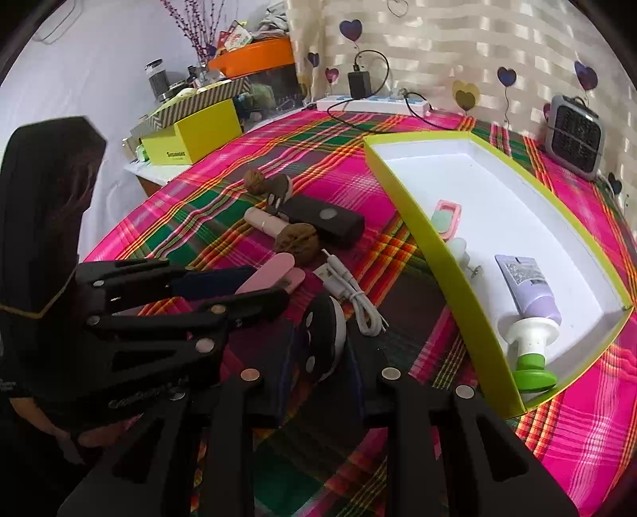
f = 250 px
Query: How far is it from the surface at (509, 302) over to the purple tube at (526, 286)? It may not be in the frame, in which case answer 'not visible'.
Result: 0.020 m
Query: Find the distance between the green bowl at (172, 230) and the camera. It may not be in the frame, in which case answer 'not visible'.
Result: not visible
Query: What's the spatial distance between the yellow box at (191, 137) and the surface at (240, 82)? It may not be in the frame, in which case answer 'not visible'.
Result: 0.169 m
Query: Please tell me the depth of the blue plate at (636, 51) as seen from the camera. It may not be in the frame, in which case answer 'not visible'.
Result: not visible
